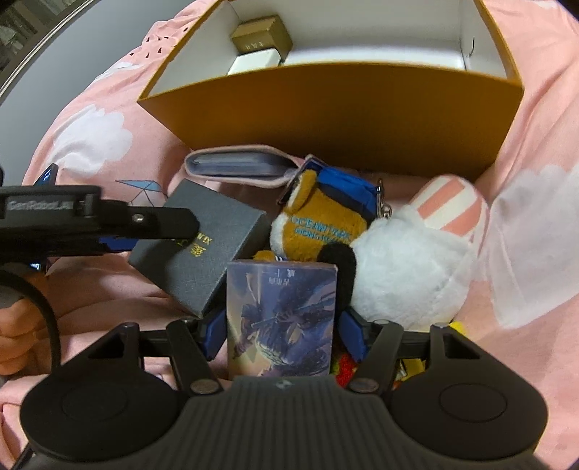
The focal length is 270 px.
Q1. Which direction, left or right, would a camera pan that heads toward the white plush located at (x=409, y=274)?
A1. Right

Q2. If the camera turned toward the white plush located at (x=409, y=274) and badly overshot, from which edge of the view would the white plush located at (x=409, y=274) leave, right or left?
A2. Left

